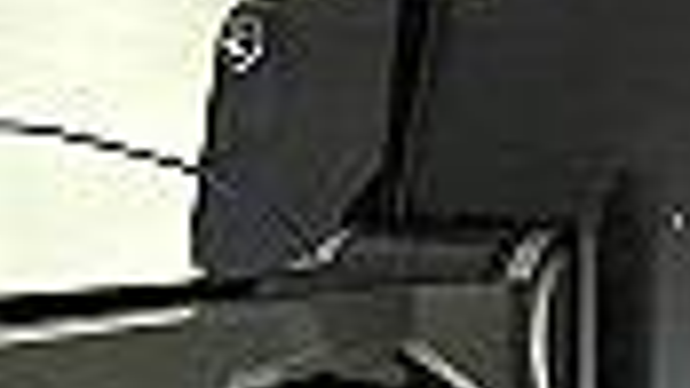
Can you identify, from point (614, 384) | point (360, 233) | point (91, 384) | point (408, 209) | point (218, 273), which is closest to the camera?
point (91, 384)

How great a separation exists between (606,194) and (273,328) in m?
0.25

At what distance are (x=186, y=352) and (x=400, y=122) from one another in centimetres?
37.7

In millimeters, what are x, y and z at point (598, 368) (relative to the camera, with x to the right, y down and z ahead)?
(152, 106, 413)

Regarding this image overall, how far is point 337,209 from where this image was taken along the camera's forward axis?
605 millimetres

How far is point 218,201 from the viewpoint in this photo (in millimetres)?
710

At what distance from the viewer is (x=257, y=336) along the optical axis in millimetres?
280

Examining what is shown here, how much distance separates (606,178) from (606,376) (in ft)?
0.41

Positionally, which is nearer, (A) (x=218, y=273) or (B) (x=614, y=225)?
(B) (x=614, y=225)

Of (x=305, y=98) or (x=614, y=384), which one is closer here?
(x=614, y=384)

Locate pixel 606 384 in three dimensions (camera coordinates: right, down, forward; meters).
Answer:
(0.161, 0.118, 0.421)

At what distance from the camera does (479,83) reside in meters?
0.58

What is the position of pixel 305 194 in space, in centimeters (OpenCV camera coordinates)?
(-3.2, 0.0, 63.4)

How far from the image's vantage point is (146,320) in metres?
0.24

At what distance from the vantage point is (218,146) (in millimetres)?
722

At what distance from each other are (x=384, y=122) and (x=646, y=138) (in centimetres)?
22.4

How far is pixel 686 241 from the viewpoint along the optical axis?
1.355ft

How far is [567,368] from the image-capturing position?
1.322ft

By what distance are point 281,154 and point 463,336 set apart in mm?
337

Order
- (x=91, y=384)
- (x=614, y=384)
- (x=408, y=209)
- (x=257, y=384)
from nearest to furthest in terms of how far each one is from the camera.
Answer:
(x=91, y=384), (x=257, y=384), (x=614, y=384), (x=408, y=209)

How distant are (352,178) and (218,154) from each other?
17.6cm

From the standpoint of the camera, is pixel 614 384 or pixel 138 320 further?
pixel 614 384

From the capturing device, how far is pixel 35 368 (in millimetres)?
216
